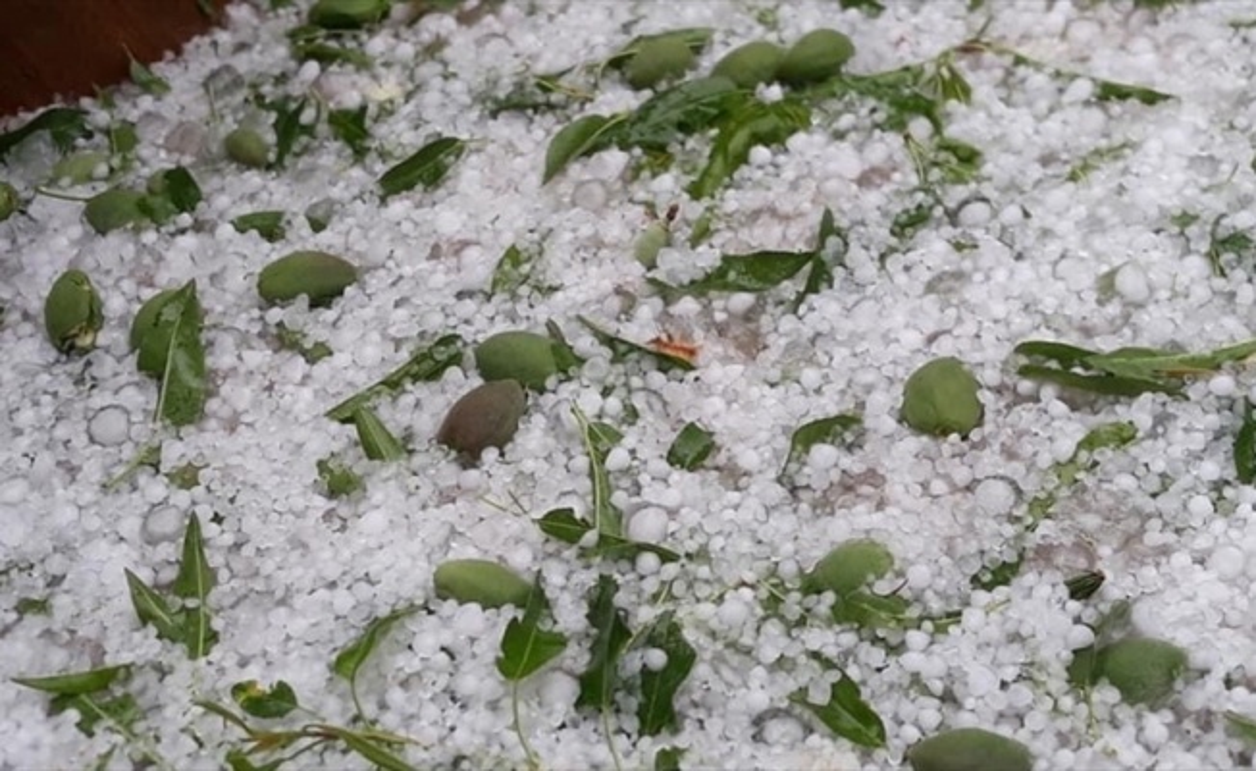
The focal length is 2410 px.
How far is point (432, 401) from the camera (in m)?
0.869
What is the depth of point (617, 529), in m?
0.822
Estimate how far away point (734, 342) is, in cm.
88.5
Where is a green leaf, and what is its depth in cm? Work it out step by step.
Position in the image: (195, 590)
Opposite edges: (191, 517), (199, 656)
Span in pixels = sqrt((199 - 191)^2 + (656 - 517)^2) = 139 px
Actual span ≈ 4.7 cm
Depth = focal length * actual span / span in pixels = 2410 * 4.7 / 139 = 81.5 cm
